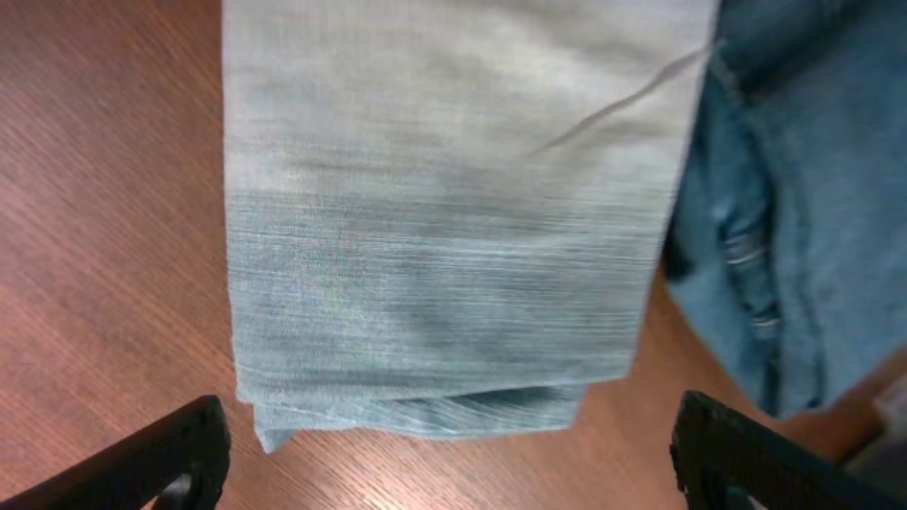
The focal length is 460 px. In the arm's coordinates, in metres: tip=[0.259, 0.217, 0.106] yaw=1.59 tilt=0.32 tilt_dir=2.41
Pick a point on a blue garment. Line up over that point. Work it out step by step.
Blue garment: pixel (785, 248)
Spot straight below the gripper: (408, 306)
Error right in the image ≈ 0.165 m
Error up in the image ≈ 0.015 m
Image right, in the arm's axes = (cos(yaw), sin(yaw)) = (cos(1.59), sin(1.59)) = (-0.019, 1.000)
Image up, in the arm's axes = (-sin(yaw), cos(yaw)) = (-1.000, -0.019)
Move = error right · image right + error up · image up = 0.165 · (-0.019, 1.000) + 0.015 · (-1.000, -0.019) = (-0.018, 0.165) m
Target = tip + move = (0.259, 0.217) + (-0.018, 0.165) = (0.241, 0.382) m
Distance to move = √((-0.018)² + 0.165²) = 0.166 m
Lined up before the move (within 0.02 m)? 0.166 ≥ 0.02, so no
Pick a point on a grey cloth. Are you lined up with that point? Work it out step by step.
Grey cloth: pixel (442, 238)
Spot straight below the gripper: (408, 306)
Error right in the image ≈ 0.012 m
Error up in the image ≈ 0.024 m
Image right, in the arm's axes = (cos(yaw), sin(yaw)) = (cos(1.59), sin(1.59)) = (-0.019, 1.000)
Image up, in the arm's axes = (-sin(yaw), cos(yaw)) = (-1.000, -0.019)
Move = error right · image right + error up · image up = 0.012 · (-0.019, 1.000) + 0.024 · (-1.000, -0.019) = (-0.024, 0.012) m
Target = tip + move = (0.259, 0.217) + (-0.024, 0.012) = (0.235, 0.229) m
Distance to move = √((-0.024)² + 0.012²) = 0.027 m
Lined up (within 0.02 m)? 0.027 ≥ 0.02, so no
